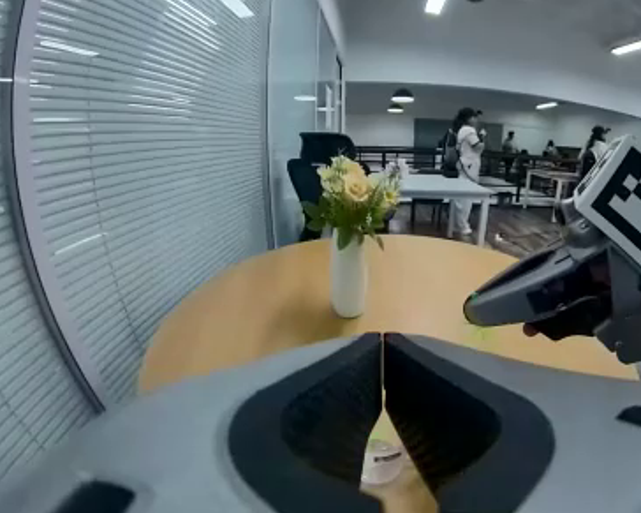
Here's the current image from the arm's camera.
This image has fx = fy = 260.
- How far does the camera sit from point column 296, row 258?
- Roughly 88.4 cm from the viewpoint.
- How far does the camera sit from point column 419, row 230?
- Roughly 306.2 cm from the viewpoint.
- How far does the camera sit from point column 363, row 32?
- Roughly 318.8 cm from the viewpoint.
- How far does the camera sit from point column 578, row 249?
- Roughly 13.9 cm from the viewpoint.
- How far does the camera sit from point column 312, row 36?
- Roughly 173.7 cm from the viewpoint.
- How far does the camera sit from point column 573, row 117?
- Roughly 339.2 cm from the viewpoint.
